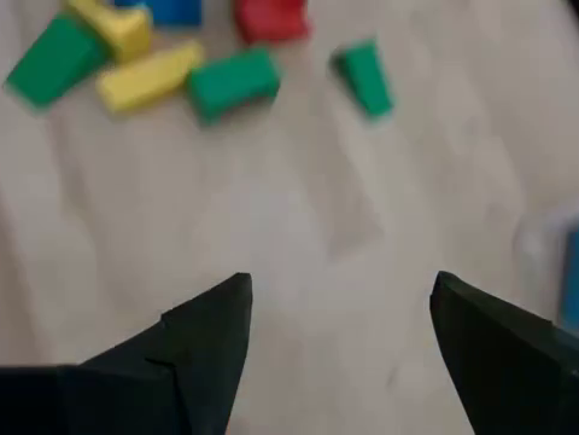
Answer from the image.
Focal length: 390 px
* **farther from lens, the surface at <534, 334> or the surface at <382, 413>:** surface at <382, 413>
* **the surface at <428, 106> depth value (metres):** 0.331
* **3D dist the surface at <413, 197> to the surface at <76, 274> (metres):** 0.245
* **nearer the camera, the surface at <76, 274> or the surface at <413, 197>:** surface at <76, 274>
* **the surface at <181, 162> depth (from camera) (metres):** 0.279
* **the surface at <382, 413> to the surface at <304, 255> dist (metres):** 0.123
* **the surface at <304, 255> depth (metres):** 0.282
